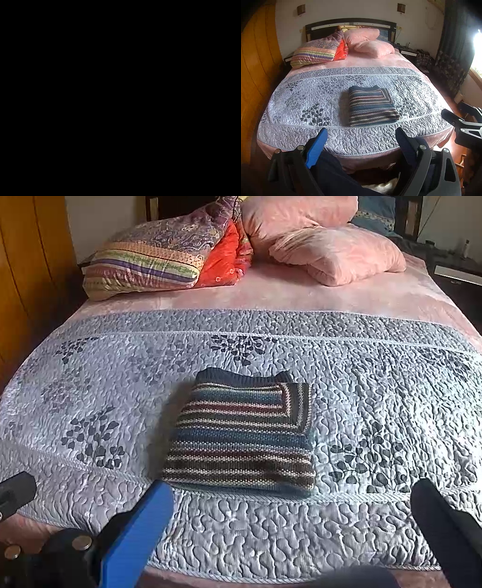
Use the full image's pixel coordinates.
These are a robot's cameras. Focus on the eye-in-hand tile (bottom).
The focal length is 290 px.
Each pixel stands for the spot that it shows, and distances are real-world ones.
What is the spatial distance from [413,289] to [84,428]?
126.7 cm

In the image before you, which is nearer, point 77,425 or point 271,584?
point 271,584

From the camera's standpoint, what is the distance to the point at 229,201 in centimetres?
103.2

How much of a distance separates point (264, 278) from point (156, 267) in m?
0.435

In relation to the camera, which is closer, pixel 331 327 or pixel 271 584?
pixel 271 584

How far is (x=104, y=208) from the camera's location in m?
1.726

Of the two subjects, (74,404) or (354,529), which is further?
(74,404)

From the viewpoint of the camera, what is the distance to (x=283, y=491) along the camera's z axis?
427 millimetres

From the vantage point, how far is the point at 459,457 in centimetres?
43.2

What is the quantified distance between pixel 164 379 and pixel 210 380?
6.50 inches

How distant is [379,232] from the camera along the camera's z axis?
4.354 feet

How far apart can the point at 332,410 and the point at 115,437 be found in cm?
45.8

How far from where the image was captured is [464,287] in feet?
4.505

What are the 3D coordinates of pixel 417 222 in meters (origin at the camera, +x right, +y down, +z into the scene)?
(1.105, -1.166, 1.391)

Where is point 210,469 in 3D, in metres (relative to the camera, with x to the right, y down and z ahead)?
(-0.052, 0.124, 0.451)

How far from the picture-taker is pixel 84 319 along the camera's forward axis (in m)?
1.010

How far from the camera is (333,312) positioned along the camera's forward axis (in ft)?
2.805
